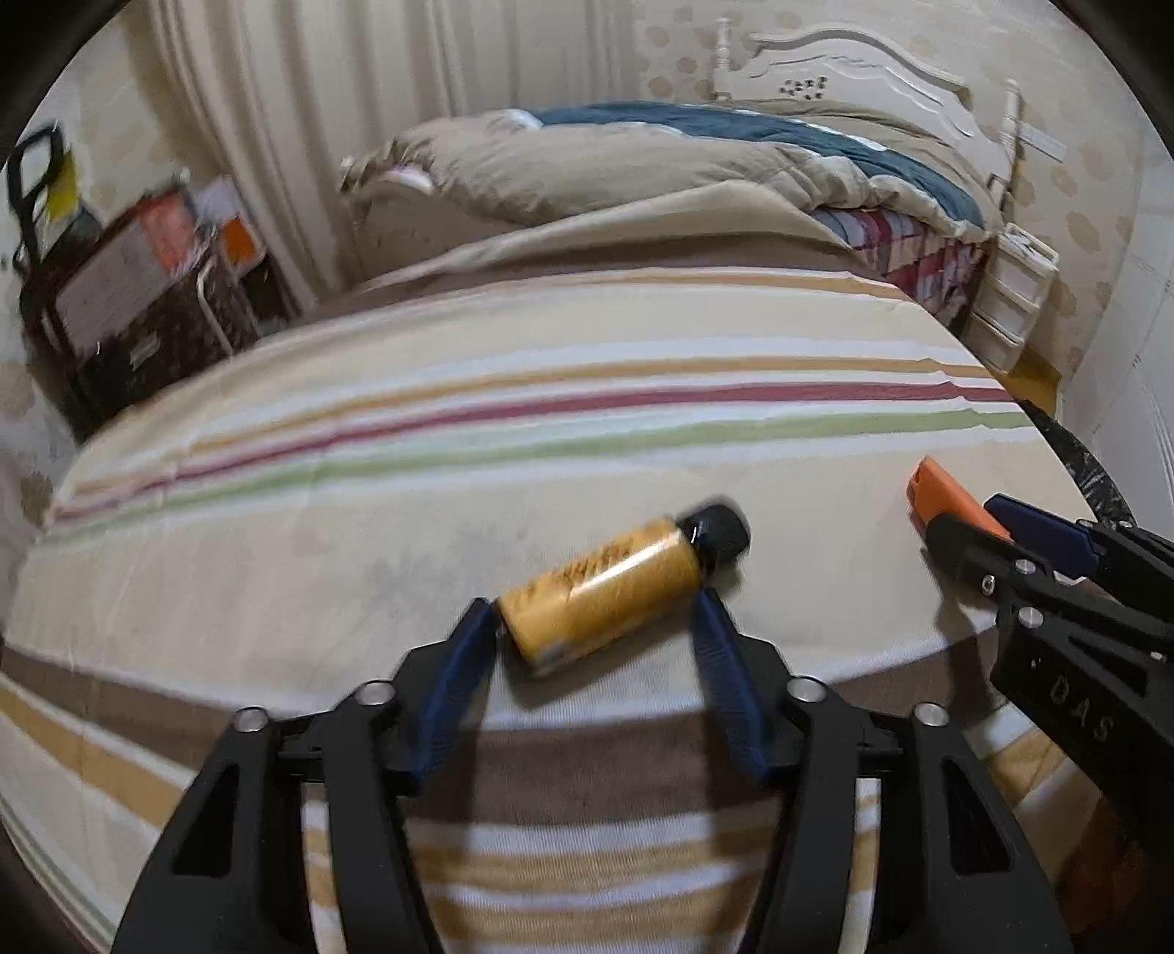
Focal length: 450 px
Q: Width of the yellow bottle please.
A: 0.023 m
